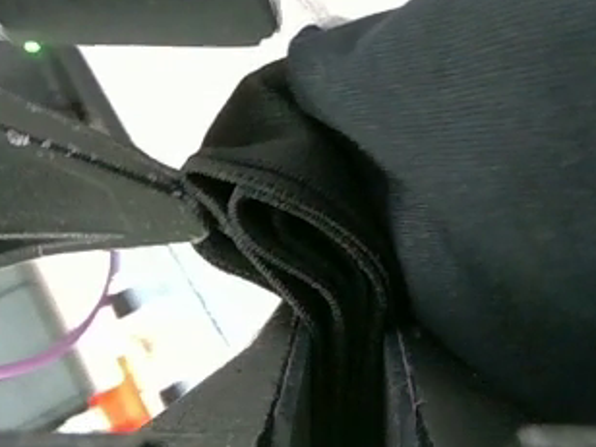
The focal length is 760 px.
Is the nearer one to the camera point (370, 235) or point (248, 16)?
point (370, 235)

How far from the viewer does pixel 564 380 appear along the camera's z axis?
93 mm

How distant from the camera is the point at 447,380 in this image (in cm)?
9.4

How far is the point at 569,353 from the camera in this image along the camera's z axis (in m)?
0.09

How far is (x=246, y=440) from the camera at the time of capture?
74 millimetres

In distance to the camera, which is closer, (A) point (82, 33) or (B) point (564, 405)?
(B) point (564, 405)

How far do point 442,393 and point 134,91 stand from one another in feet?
0.94

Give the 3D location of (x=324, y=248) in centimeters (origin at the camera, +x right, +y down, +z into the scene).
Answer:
(0.4, 0.4, 11.5)

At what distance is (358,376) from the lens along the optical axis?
0.403 ft

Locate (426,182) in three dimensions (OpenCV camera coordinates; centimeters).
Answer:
(1.7, -0.5, 9.8)

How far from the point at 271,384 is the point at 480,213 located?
0.107ft

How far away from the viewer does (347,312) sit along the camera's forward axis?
117mm

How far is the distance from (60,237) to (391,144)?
0.06 meters

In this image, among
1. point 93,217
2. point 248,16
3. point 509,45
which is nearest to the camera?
point 509,45

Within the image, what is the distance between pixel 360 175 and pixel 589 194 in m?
0.04

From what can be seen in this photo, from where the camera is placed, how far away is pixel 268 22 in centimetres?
14.9

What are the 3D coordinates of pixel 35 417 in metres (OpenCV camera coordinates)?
(-0.779, 0.576, 2.354)

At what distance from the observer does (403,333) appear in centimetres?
11.4

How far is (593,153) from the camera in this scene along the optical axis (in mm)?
74

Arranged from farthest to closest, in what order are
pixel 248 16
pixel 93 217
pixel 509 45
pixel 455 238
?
pixel 248 16 → pixel 93 217 → pixel 455 238 → pixel 509 45

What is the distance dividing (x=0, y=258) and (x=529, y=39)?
96 mm

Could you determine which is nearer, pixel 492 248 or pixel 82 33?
pixel 492 248
